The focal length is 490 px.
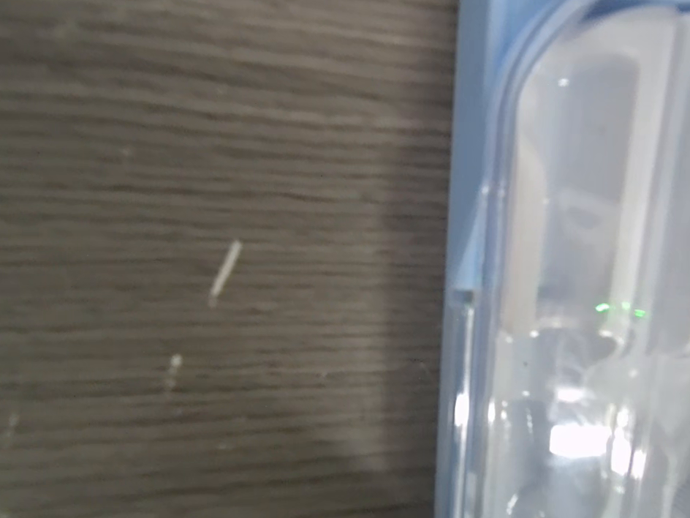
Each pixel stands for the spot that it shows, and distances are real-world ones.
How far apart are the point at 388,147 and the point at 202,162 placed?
0.03 meters

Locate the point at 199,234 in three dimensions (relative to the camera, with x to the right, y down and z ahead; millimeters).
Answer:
(-22, -3, 78)

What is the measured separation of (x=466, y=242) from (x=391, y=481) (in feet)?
0.16

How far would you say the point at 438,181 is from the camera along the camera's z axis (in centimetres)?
8.3

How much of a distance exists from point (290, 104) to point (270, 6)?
12 mm

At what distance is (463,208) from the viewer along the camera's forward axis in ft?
0.26

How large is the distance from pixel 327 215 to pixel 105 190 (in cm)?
3.3

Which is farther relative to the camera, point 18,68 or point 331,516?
point 331,516

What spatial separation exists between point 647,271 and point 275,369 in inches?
2.52

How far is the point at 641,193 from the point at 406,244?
38 millimetres

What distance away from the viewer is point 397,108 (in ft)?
0.26

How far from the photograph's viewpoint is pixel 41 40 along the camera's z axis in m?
0.07

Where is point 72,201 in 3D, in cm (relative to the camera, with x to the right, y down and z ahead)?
(-3.9, -0.7, 7.4)

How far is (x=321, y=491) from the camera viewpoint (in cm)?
9.0

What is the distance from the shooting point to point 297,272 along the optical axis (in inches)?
3.23

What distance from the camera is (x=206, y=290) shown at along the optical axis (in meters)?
0.08

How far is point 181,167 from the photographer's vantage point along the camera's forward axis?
76 millimetres

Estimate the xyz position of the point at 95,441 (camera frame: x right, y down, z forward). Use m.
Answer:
(-0.040, 0.028, 0.081)

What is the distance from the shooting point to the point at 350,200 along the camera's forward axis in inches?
3.21
